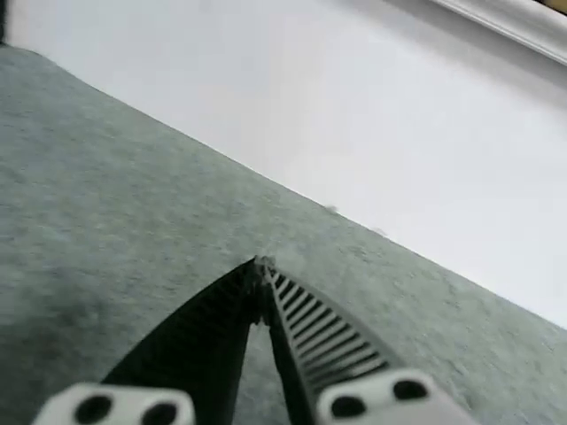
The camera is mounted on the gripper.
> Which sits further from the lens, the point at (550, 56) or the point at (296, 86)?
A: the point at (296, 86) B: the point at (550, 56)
A
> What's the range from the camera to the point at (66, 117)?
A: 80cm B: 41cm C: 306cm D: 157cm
B
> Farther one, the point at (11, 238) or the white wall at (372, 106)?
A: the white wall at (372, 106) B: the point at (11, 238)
A
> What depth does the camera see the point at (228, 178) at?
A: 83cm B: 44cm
B
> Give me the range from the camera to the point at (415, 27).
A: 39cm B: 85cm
A
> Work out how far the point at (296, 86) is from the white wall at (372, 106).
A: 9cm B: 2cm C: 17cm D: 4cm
A
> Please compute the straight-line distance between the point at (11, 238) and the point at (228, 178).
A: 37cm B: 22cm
B
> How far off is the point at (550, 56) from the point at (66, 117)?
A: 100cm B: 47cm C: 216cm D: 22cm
B
